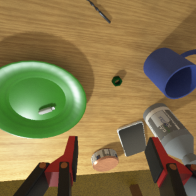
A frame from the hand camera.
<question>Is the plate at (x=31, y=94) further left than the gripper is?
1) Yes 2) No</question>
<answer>1)</answer>
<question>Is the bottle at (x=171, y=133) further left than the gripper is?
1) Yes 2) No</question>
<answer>2)</answer>
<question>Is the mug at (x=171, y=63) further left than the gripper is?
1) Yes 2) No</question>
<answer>2)</answer>
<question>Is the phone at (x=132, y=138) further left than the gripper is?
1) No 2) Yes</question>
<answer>1)</answer>
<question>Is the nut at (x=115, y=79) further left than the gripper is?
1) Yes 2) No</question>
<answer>2)</answer>
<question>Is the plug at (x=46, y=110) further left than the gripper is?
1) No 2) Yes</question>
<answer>2)</answer>
